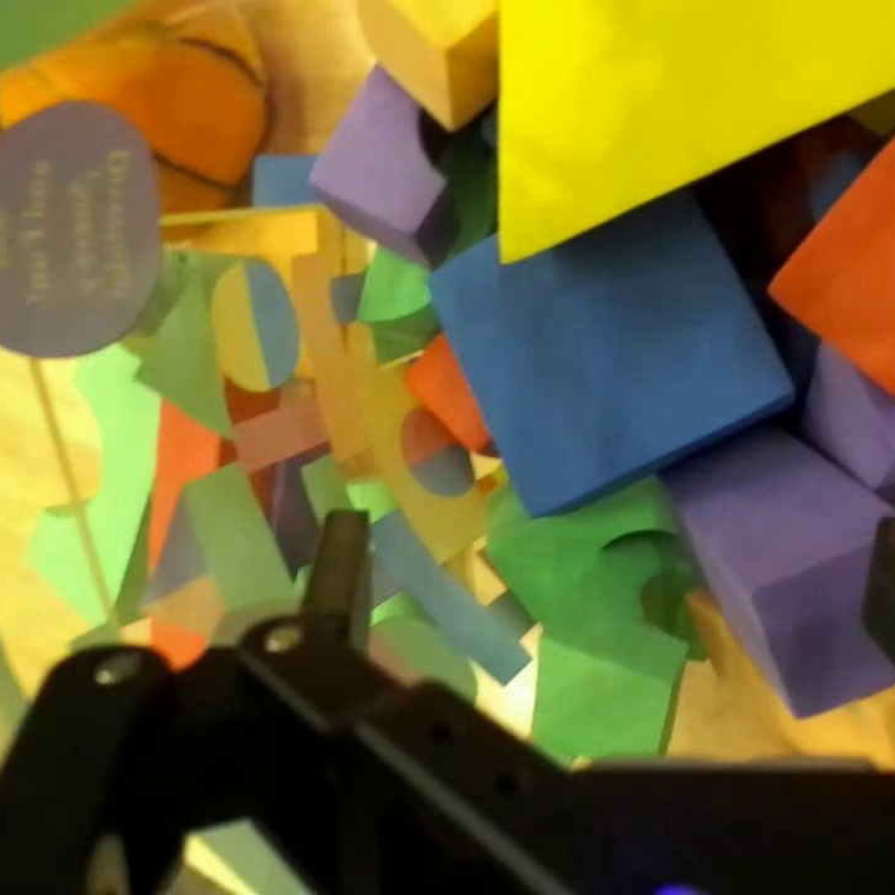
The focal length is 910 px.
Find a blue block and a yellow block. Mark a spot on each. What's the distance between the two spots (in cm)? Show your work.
Blue block: at (622, 368), depth ≈ 23.3 cm
Yellow block: at (655, 88), depth ≈ 18.9 cm
Difference in the image plane ≈ 5.4 cm
Depth difference = 23.3 - 18.9 = 4.4 cm
Straight-line distance = √(difference in the image plane² + depth difference²) = √(5.4² + 4.4²) = 7.0 cm
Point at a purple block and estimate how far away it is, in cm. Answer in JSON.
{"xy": [777, 514], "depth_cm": 21.5}
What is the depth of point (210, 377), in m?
0.254
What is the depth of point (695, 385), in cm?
22.7
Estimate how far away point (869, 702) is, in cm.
20.9
